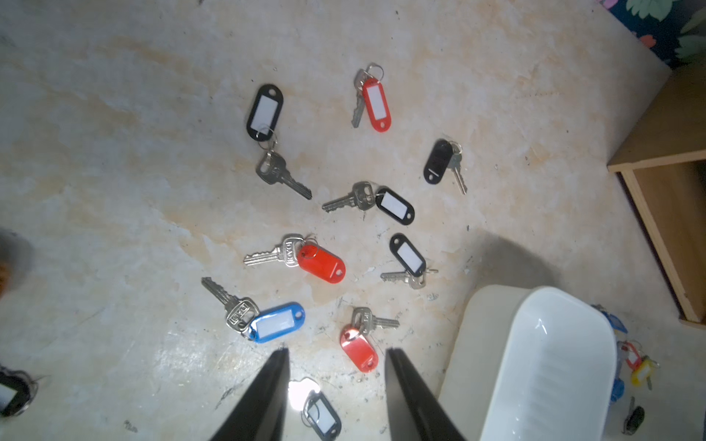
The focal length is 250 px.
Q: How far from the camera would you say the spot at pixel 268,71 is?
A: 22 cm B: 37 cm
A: A
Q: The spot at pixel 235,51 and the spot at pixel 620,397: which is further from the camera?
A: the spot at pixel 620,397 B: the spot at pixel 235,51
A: A
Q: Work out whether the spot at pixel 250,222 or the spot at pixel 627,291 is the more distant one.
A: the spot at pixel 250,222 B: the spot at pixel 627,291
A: B
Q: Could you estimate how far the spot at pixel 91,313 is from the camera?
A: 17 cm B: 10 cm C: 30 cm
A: A
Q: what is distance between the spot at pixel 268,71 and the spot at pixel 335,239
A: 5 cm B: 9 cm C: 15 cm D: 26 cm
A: C
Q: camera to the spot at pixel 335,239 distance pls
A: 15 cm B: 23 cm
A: B
